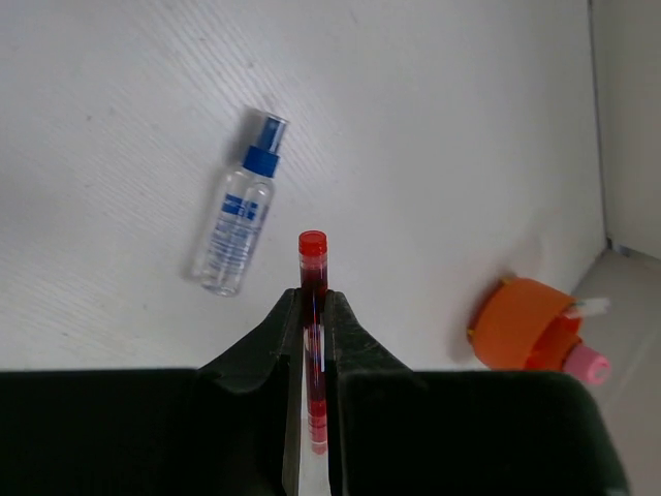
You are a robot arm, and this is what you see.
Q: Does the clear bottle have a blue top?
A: Yes, the clear bottle has a blue top.
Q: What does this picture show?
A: Dark gripper fingers hold a slim red pen-like object above a pale surface, with a clear spray bottle with a blue top lying nearby and an orange container holding a few items at the right.
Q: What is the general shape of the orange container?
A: The orange container is round, like a short cup.
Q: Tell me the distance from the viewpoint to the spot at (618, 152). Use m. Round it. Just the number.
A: 0.62
